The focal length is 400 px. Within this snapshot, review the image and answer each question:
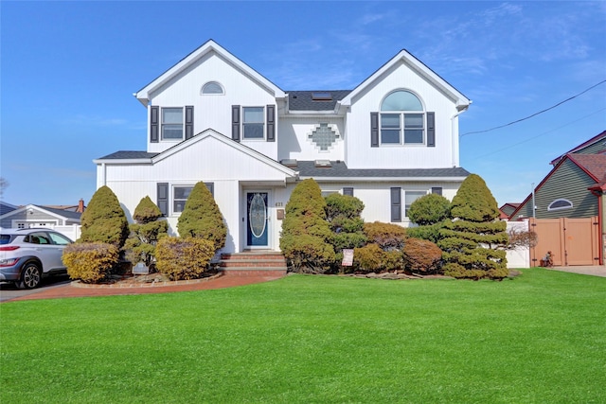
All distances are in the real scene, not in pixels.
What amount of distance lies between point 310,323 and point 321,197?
7573mm

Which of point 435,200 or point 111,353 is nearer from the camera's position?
point 111,353

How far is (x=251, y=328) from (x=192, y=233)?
7.75m

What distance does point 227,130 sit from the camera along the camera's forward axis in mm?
16172

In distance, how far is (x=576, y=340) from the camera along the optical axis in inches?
219

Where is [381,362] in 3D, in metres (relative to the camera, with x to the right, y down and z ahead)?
(0.90, 1.86, 4.61)

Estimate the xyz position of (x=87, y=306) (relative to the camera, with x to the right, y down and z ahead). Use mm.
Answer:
(-4458, 2155, 8258)

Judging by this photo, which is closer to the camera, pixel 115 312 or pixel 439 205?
pixel 115 312

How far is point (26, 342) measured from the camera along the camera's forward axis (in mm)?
5621

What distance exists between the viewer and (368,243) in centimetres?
1358

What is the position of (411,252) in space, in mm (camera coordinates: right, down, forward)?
(3458, 1600, 12727)

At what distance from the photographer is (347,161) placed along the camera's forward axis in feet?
53.7

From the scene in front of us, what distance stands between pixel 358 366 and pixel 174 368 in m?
2.08

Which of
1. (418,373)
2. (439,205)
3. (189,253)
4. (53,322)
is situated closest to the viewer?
(418,373)

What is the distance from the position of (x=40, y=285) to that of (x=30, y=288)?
697mm

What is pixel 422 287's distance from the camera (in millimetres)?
10586

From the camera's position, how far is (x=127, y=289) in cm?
1073

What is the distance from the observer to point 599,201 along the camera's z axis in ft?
54.3

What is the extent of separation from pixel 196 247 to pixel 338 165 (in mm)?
7362

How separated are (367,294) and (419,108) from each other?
9.90 m

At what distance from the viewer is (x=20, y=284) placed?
36.4 ft

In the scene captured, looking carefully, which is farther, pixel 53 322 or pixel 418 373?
pixel 53 322

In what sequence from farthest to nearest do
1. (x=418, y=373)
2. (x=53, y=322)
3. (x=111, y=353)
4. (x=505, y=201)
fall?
1. (x=505, y=201)
2. (x=53, y=322)
3. (x=111, y=353)
4. (x=418, y=373)
